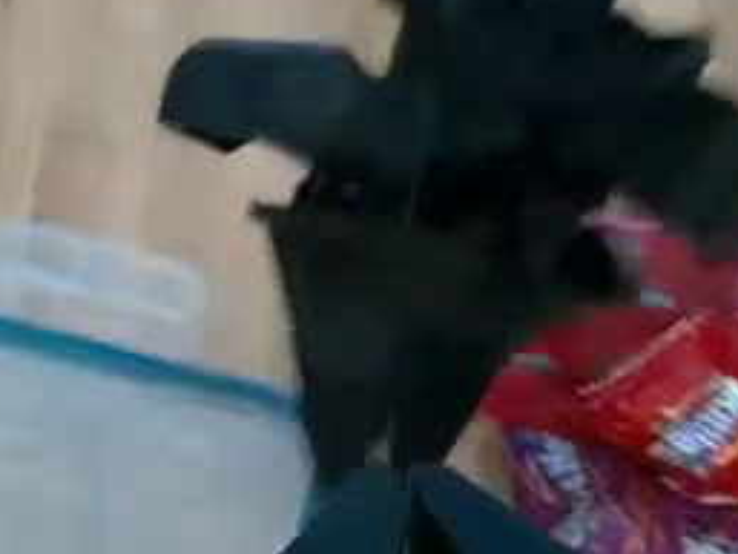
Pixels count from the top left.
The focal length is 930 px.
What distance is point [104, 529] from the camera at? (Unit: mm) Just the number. 327
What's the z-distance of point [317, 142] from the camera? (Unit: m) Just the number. 0.195
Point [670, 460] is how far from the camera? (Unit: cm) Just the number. 32.6
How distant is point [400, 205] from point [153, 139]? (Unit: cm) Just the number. 22.5
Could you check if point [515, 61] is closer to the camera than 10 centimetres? nope
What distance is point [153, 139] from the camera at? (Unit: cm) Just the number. 41.8
